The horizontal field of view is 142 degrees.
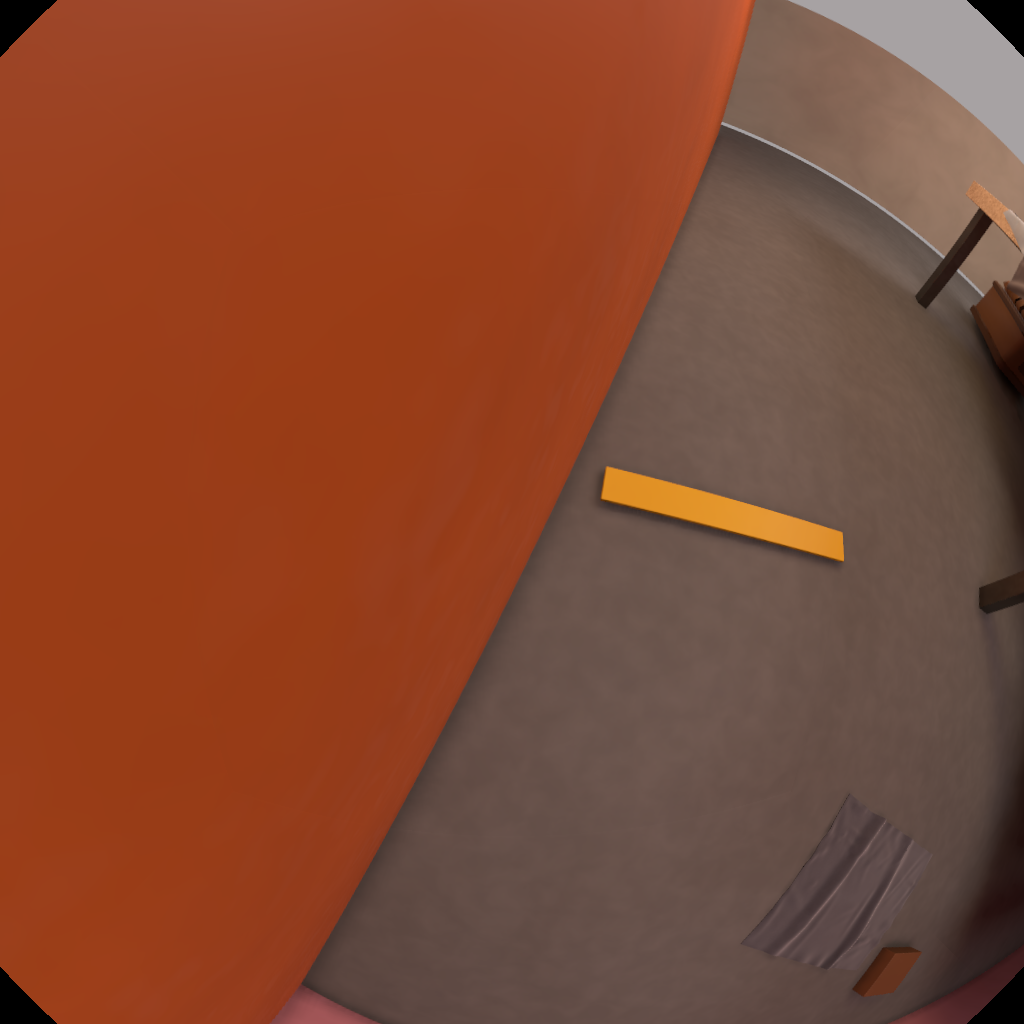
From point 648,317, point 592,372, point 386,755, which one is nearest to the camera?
point 386,755

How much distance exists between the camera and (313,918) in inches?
7.52

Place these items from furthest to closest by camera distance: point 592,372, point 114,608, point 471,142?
point 592,372 → point 471,142 → point 114,608

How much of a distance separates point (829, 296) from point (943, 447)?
603 millimetres

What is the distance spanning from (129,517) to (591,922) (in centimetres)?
73.1

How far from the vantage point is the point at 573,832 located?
45.6 cm

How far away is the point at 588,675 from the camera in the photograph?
1.786 feet

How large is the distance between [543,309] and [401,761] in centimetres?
31.7

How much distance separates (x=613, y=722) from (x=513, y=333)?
55.3 cm

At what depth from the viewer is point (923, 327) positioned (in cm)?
97.1

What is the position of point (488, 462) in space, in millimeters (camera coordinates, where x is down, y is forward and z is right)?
(-19, 154, -9)

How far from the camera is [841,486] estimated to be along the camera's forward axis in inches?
26.30

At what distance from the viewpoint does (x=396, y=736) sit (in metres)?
0.21

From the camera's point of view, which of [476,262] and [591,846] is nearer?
[476,262]

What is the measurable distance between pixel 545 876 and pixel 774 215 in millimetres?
2141

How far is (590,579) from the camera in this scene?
597 millimetres

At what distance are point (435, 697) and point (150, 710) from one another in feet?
0.95

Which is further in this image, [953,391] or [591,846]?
[953,391]

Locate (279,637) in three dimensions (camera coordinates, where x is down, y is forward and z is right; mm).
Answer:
(23, 64, -42)

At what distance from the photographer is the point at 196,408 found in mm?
33

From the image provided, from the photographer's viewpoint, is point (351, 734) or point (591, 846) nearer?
point (351, 734)

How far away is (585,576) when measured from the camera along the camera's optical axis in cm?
59.8

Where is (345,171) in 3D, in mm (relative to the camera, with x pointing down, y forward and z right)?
(-39, 33, -19)
